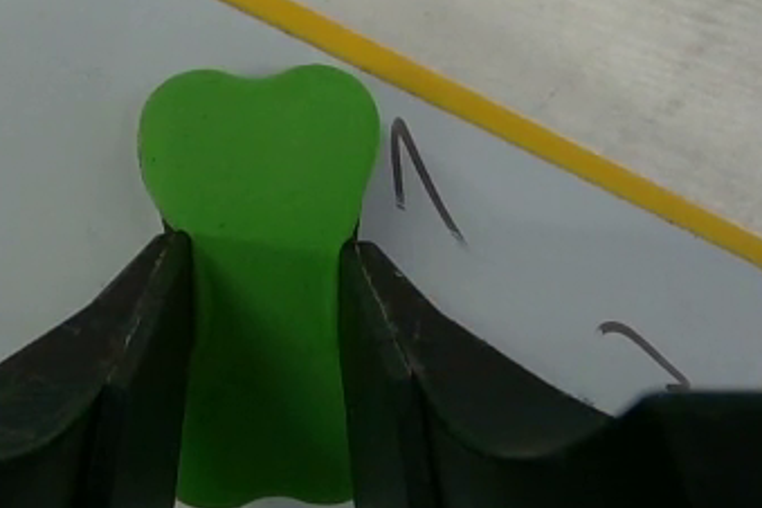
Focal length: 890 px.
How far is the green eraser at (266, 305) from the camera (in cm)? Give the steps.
Physical size ~ 6.8 cm
Edges: (257, 79), (274, 495)
Size in the image = sqrt((274 - 257)**2 + (495 - 79)**2) = 416 px
Distance from the camera = focal length * physical size / size in the image = 890 * 6.8 / 416 = 14.5 cm
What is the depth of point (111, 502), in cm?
7.3
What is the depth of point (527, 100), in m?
0.256
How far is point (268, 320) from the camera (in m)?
0.143
